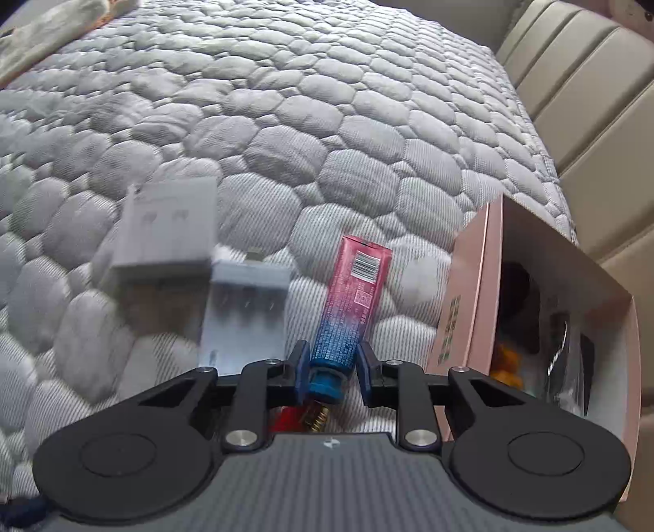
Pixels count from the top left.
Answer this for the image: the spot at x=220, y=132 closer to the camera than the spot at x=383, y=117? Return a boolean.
true

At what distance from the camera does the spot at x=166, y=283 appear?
17.9 cm

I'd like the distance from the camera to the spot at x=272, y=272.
18.2 cm

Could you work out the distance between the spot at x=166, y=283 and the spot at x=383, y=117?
28.8 cm

